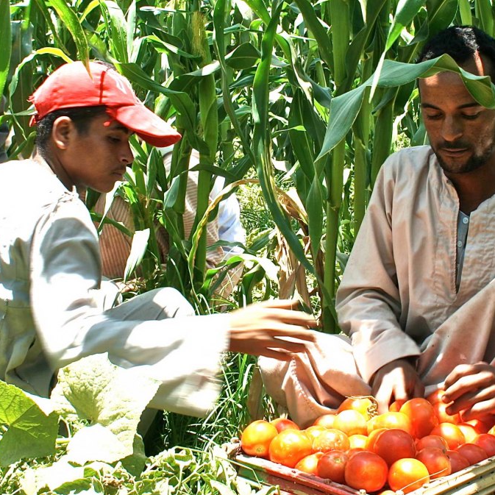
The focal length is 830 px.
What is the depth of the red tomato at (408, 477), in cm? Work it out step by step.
Edges: (387, 476), (429, 476)
Real size ≈ 8.5 cm
Size in the image = 429 - 387 = 42 px
Distance from the camera = focal length * real size / size in the image = 830 * 8.5 / 42 = 168.0 cm
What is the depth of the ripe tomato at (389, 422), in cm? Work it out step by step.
Edges: (367, 424), (409, 421)
Real size ≈ 9.8 cm
Size in the image = sqrt((409 - 367)^2 + (424 - 421)^2) = 42 px
Distance from the camera = focal length * real size / size in the image = 830 * 9.8 / 42 = 193.7 cm
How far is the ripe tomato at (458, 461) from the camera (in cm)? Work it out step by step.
Edges: (456, 450), (460, 470)
Real size ≈ 4.5 cm
Size in the image = sqrt((460 - 456)^2 + (470 - 450)^2) = 20 px
Distance from the camera = focal length * real size / size in the image = 830 * 4.5 / 20 = 186.8 cm
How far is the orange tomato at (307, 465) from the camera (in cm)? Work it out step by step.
Edges: (295, 466), (318, 472)
Real size ≈ 5.2 cm
Size in the image = sqrt((318 - 295)^2 + (472 - 466)^2) = 24 px
Distance from the camera = focal length * real size / size in the image = 830 * 5.2 / 24 = 179.8 cm
